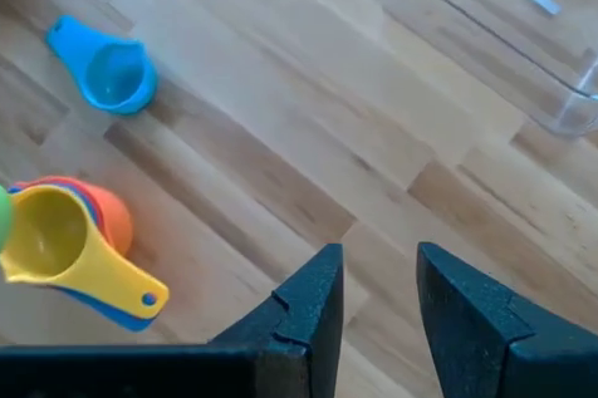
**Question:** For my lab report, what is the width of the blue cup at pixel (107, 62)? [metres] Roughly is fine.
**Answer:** 0.06 meters

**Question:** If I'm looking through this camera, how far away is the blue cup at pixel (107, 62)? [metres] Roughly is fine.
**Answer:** 0.36 meters

